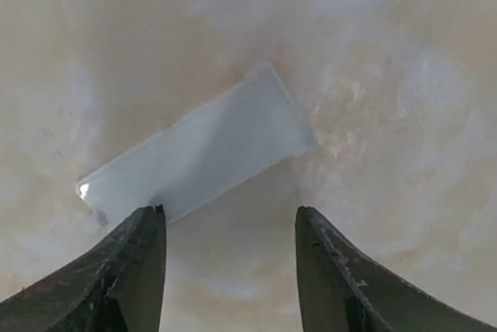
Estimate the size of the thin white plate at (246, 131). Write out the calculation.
Physical size ≈ 6.1 cm
Opposite edges: (102, 224), (292, 102)
Size in pixels = √((292 − 102)² + (224 − 102)²) = 226 px
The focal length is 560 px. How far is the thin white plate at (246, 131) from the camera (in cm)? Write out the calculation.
Distance from the camera = focal length × physical size ÷ size in pixels = 560 × 6.1 ÷ 226 = 15.1 cm
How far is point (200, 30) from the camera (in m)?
0.135
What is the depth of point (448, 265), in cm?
16.6
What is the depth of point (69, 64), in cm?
13.6
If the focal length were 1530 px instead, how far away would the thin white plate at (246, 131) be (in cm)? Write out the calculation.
Distance from the camera = focal length × physical size ÷ size in pixels = 1530 × 6.1 ÷ 226 = 41.3 cm
